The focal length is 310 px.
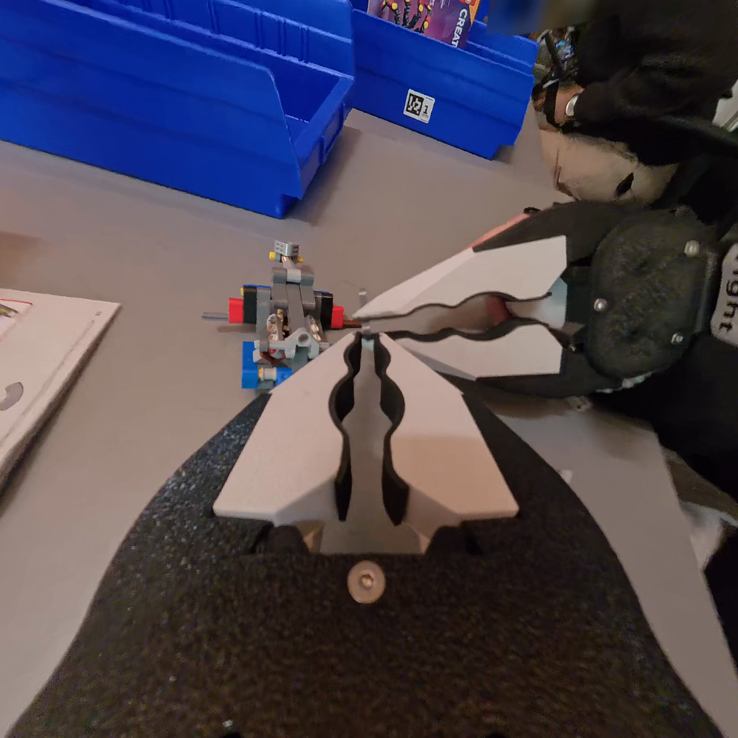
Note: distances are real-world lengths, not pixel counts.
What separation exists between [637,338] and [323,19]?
397 millimetres

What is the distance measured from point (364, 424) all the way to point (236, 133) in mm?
215

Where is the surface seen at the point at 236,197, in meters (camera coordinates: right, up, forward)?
(-0.111, 0.143, 0.259)

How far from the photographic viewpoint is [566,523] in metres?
0.062

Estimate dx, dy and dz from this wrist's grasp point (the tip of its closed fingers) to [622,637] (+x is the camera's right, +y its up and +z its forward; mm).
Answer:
(38, -55, -106)

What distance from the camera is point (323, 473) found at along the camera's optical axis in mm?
72

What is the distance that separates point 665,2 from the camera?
1.737 ft

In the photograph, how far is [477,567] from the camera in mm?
52

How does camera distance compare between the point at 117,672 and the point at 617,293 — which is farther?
the point at 617,293

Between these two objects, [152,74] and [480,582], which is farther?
[152,74]

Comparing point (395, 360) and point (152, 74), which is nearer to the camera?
point (395, 360)

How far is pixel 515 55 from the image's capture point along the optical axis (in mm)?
510

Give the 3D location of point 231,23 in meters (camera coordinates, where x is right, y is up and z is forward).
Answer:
(-0.137, 0.346, 0.310)

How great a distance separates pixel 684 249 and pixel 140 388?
0.904 ft

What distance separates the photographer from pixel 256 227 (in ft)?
0.851

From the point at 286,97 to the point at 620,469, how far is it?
475 millimetres

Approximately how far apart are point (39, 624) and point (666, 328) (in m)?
0.292

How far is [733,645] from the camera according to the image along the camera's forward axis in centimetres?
16.7

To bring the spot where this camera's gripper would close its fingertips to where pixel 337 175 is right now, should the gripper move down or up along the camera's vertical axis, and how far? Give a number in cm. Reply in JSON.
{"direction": "up", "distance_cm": 18.7}

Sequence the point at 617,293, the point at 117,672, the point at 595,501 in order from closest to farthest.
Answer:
the point at 117,672 → the point at 617,293 → the point at 595,501

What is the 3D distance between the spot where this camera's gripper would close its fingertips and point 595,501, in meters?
0.170

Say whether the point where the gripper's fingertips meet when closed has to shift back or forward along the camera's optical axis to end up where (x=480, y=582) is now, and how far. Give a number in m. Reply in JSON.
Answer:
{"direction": "back", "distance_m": 0.103}

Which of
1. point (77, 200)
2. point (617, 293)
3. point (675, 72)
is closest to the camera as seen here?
point (617, 293)

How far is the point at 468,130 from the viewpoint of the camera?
0.455 m

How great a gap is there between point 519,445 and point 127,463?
6.98 inches

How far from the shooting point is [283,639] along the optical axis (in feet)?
0.144

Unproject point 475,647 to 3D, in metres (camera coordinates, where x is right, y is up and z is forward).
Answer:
(0.015, -0.039, 0.043)
